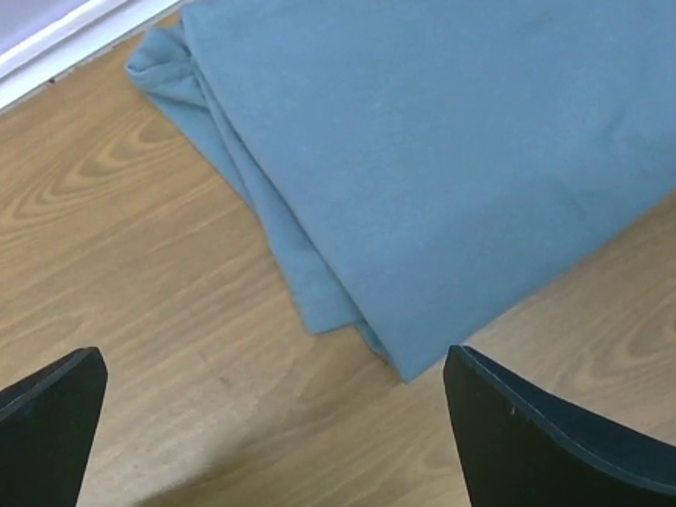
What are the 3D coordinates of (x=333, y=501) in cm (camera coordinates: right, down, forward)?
(-0.3, 13.1, 31.4)

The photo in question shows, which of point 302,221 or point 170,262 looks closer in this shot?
point 302,221

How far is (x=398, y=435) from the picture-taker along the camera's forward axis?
0.317m

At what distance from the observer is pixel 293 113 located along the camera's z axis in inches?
12.33

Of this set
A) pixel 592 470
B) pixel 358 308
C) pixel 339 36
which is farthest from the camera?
pixel 339 36

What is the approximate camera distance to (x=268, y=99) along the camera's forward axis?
12.41 inches

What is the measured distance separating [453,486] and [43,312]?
24.8 cm

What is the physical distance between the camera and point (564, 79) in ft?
1.009

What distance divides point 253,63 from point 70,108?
0.410 feet

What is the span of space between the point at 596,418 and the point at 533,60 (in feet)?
0.815

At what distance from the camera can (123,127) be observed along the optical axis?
0.354 meters

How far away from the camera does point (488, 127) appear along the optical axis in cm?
30.3

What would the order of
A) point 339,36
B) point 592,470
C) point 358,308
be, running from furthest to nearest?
point 339,36 → point 358,308 → point 592,470

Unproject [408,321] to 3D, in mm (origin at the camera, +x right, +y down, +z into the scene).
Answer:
(33, 33, 290)

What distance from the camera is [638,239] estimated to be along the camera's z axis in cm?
32.6

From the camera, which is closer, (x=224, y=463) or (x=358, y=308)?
(x=358, y=308)

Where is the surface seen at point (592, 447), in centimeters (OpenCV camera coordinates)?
(3.6, 2.8, 8.7)

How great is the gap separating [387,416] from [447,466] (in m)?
0.040

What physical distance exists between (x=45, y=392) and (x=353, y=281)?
19.4cm

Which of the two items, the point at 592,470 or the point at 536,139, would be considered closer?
the point at 592,470

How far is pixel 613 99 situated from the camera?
0.305 metres

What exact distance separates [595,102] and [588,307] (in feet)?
0.337

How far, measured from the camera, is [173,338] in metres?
0.332
